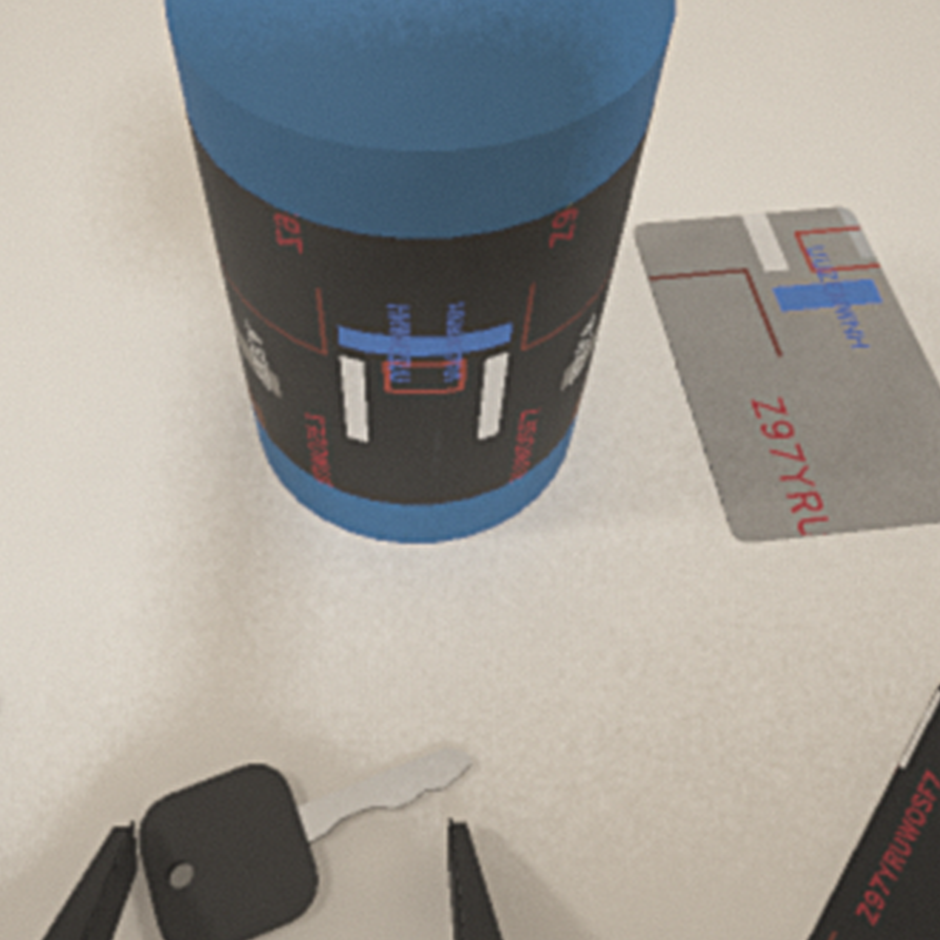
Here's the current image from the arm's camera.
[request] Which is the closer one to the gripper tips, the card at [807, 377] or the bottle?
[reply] the bottle
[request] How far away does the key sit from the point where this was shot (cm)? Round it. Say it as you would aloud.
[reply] sixteen centimetres
